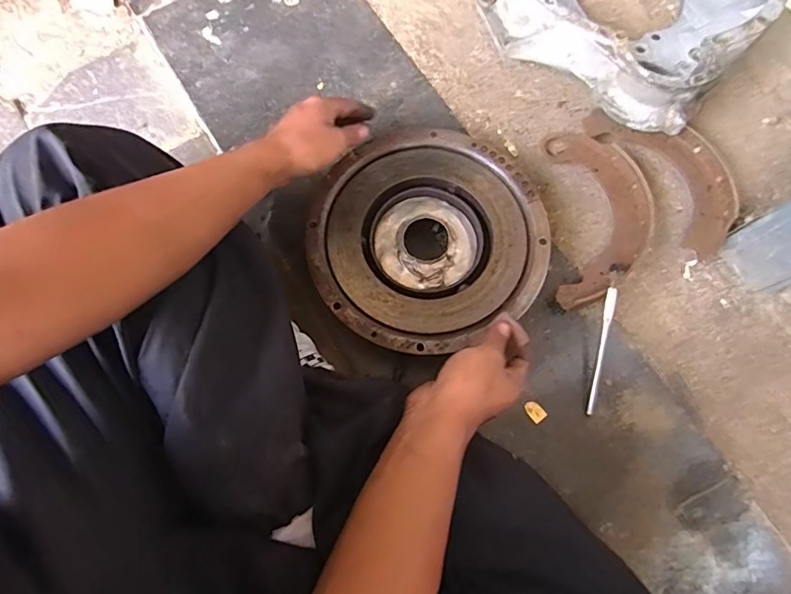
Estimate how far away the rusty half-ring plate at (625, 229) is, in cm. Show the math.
Edge pixels: (582, 133), (596, 300)
Actual span parallel to the image plane ≈ 20.4 cm
Span in pixels = √((596 − 582)² + (300 − 133)²) = 168 px
Focal length ≈ 500 px
Distance = focal length × actual span ÷ span in pixels = 500 × 20.4 ÷ 168 = 60.7 cm
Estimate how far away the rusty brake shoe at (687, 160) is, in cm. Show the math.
Edge pixels: (594, 110), (717, 251)
Actual span parallel to the image plane ≈ 23.3 cm
Span in pixels = √((717 − 594)² + (251 − 110)²) = 187 px
Distance = focal length × actual span ÷ span in pixels = 500 × 23.3 ÷ 187 = 62.3 cm
